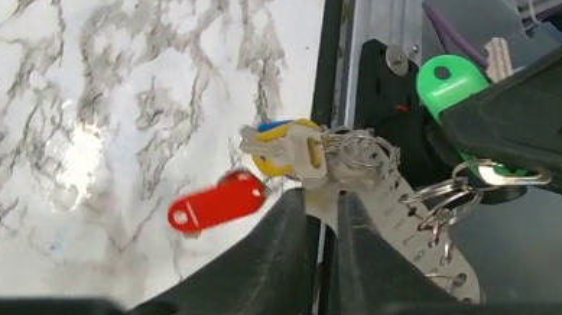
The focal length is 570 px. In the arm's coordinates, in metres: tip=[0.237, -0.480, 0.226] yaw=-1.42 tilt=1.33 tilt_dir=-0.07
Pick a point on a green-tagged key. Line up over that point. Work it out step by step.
Green-tagged key: at (448, 77)
Spot straight below the gripper: (62, 273)
Error right in the image ~ 0.045 m
Error up in the image ~ 0.048 m
Image right, in the arm's axes = (cos(yaw), sin(yaw)) = (cos(-1.42), sin(-1.42)) = (0.150, -0.989)
Image up, in the arm's axes = (-sin(yaw), cos(yaw)) = (0.989, 0.150)
Move = error right * image right + error up * image up = 0.045 * (0.150, -0.989) + 0.048 * (0.989, 0.150) = (0.054, -0.037) m
Goal = tip + move = (0.237, -0.480) + (0.054, -0.037) = (0.291, -0.517) m
Distance to move = sqrt(0.054**2 + (-0.037)**2) = 0.065 m
Already lined up (within 0.02 m)? 0.065 >= 0.02, so no
